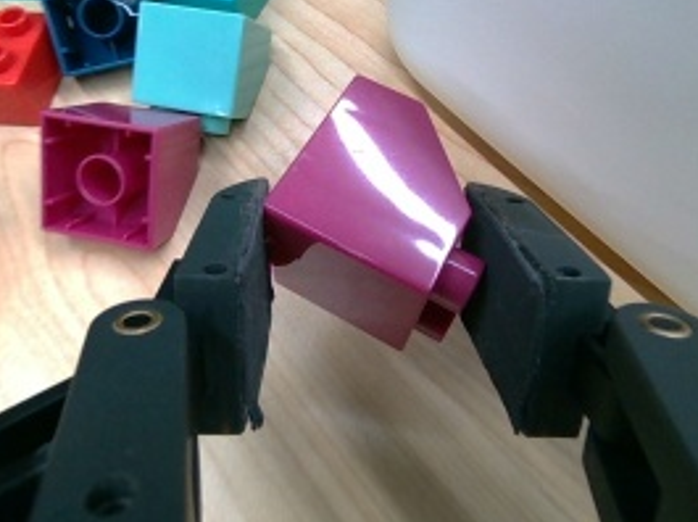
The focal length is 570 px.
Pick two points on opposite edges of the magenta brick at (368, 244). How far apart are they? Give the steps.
Actual span ≈ 3.8 cm
Edge pixels: (325, 310), (439, 139)
Span in the image = √((439 − 325)² + (310 − 139)²) = 206 px
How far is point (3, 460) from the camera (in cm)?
6.3
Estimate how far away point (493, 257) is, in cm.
8.8
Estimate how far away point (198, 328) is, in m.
0.07
